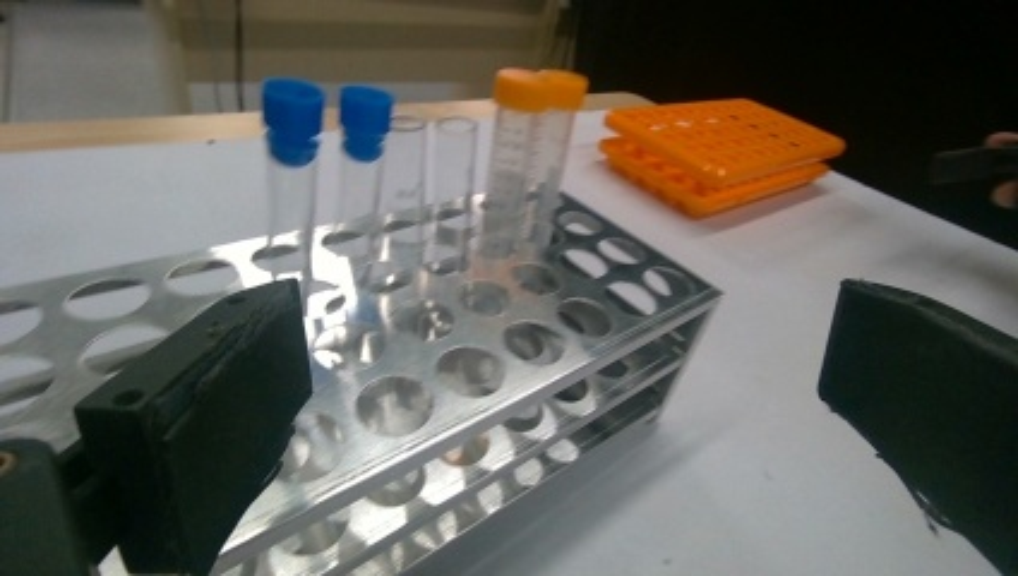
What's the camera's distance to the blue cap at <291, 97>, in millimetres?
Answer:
About 130 mm.
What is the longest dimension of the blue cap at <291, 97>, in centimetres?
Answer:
About 2.1 cm.
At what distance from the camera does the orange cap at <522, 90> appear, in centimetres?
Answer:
About 18.8 cm.
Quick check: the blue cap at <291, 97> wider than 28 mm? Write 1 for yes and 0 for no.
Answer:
0
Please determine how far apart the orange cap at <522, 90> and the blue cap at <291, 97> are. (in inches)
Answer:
About 3.4 in.
